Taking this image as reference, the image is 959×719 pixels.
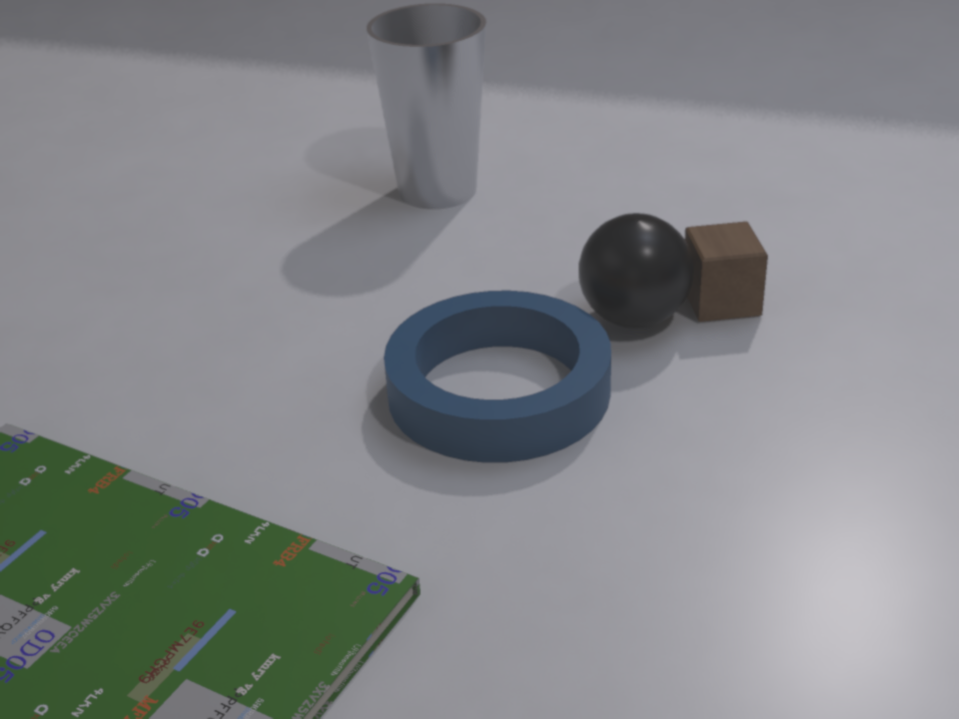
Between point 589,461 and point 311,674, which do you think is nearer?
point 311,674

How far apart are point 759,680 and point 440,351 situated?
236 mm

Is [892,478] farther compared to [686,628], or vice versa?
[892,478]

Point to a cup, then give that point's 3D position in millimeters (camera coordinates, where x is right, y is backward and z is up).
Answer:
(431, 98), at (-27, -716, 144)

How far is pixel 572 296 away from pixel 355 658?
0.874 feet

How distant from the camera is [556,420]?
0.564 meters

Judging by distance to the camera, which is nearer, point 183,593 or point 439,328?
point 183,593

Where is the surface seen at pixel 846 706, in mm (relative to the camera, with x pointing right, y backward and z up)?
(128, -452, -121)

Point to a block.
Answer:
[726,272]

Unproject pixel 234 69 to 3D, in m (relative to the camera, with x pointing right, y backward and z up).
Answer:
(-0.180, -0.955, 0.213)

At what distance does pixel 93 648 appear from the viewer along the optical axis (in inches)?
18.75

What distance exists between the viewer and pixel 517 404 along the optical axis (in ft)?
1.848

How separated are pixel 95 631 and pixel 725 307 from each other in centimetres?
33.8

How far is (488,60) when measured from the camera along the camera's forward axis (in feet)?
3.110

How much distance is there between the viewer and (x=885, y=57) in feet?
3.021

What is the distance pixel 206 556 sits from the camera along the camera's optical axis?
1.686 feet

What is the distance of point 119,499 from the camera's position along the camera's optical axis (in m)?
0.545

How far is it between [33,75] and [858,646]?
746 millimetres

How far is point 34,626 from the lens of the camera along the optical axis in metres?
0.487
